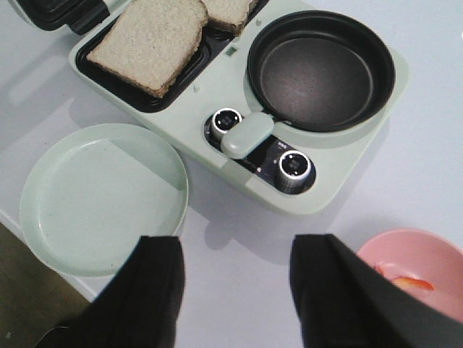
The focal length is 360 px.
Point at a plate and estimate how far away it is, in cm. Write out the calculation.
Pixel: (100, 196)
Edge pixels: (27, 244), (176, 152)
Span in pixels = √((176 − 27)² + (244 − 152)²) = 175 px
Real span ≈ 18.5 cm
Distance = focal length × real span ÷ span in pixels = 360 × 18.5 ÷ 175 = 38.1 cm
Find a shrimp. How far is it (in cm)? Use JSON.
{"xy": [408, 282], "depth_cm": 37.1}
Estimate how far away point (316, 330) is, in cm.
8.1
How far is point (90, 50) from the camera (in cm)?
43.5
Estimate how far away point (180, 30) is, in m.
0.419
